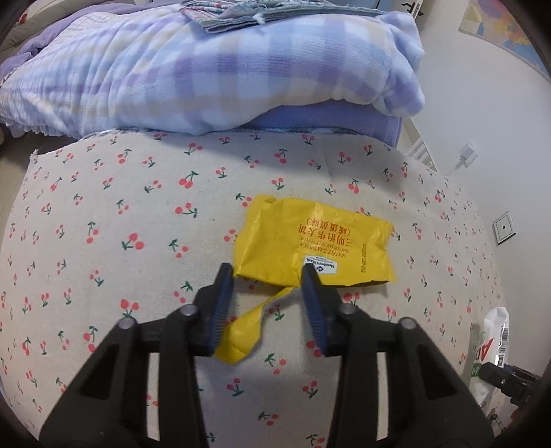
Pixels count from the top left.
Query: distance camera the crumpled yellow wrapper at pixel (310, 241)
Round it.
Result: About 0.13 m from the camera.
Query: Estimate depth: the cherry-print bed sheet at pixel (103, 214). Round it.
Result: The cherry-print bed sheet at pixel (103, 214) sits about 0.13 m away.
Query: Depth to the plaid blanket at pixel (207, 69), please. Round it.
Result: 0.13 m.
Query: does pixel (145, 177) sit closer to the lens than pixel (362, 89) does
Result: No
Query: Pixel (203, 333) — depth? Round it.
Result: I'd estimate 0.07 m.
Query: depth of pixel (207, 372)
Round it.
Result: 0.10 m or so.
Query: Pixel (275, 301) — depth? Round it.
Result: I'd estimate 0.13 m.
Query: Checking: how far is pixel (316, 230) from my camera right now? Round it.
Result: Roughly 0.14 m.
